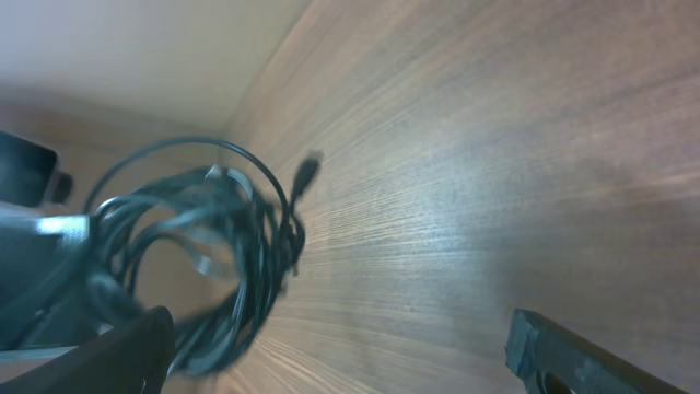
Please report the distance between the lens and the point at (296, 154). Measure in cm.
50.6 centimetres.
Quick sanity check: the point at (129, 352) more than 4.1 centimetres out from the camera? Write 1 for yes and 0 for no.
1
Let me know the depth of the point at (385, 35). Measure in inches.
14.0 inches.
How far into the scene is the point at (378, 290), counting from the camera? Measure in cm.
30.9 centimetres.
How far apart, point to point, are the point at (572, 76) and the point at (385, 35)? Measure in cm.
20.7 centimetres.
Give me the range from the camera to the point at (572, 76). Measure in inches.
7.5 inches.
